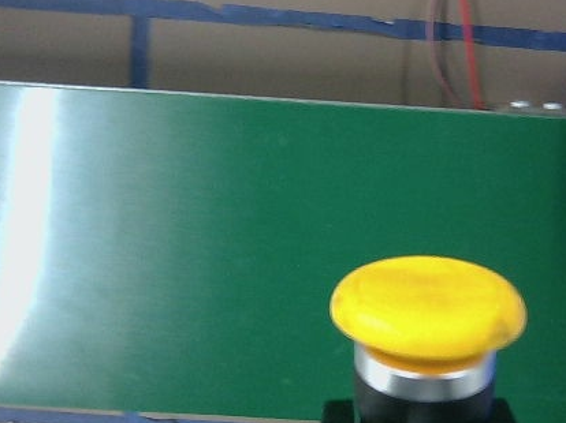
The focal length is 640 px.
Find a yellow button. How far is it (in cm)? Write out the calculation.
Position in the image: (421, 309)
Edges: (331, 303), (526, 316)
Size in pixels = √((526 - 331)² + (316 - 303)²) = 195 px
Physical size ≈ 4.4 cm
Distance from the camera = focal length × physical size / size in pixels = 640 × 4.4 / 195 = 14.4 cm
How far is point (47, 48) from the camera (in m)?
0.333
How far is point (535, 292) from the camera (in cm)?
29.0
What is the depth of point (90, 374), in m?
0.291
